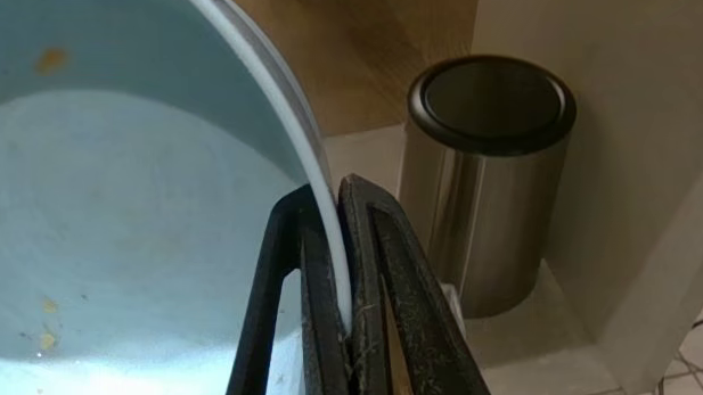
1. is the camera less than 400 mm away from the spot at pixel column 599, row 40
No
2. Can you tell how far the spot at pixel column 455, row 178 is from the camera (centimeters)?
92.7 cm
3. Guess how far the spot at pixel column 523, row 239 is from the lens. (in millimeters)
1008 mm
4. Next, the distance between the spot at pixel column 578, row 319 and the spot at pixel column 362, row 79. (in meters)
0.705 m
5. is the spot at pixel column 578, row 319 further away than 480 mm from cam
Yes
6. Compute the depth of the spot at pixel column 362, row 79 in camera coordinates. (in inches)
61.6 in
